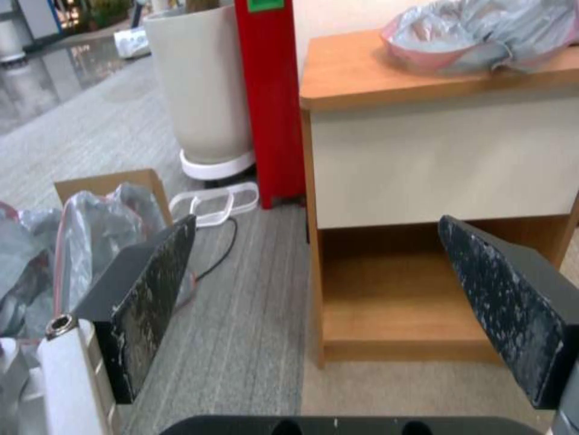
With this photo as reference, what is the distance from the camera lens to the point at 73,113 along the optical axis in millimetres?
2241

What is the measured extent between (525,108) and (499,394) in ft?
1.353

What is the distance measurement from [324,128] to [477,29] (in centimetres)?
23.3

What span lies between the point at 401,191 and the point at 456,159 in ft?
0.249

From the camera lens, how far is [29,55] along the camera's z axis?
438.7 centimetres

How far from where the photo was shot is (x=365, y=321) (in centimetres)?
60.5

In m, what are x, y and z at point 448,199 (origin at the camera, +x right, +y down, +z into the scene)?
(0.227, -0.018, 0.420)

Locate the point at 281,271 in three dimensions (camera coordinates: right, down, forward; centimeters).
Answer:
(-2.3, 11.4, 82.6)

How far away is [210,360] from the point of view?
0.659 meters

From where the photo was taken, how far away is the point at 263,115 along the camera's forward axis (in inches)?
35.83

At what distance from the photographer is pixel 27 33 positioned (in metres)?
4.375

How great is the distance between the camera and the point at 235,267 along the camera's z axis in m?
0.859

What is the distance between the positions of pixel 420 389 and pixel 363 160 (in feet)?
1.259

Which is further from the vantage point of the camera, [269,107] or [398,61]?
[269,107]

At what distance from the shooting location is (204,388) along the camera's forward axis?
61.7 centimetres

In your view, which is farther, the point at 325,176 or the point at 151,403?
the point at 151,403

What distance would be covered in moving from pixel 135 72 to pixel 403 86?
3.359m

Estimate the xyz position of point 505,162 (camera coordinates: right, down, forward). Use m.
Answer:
(0.286, -0.054, 0.388)

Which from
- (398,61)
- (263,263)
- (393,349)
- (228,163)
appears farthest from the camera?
(228,163)

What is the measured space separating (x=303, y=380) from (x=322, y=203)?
31.9 cm

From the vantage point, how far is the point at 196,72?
94.4 cm

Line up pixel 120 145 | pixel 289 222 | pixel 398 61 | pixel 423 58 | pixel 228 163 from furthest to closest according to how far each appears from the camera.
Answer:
pixel 120 145
pixel 228 163
pixel 289 222
pixel 398 61
pixel 423 58

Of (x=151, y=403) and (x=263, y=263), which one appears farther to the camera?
(x=263, y=263)
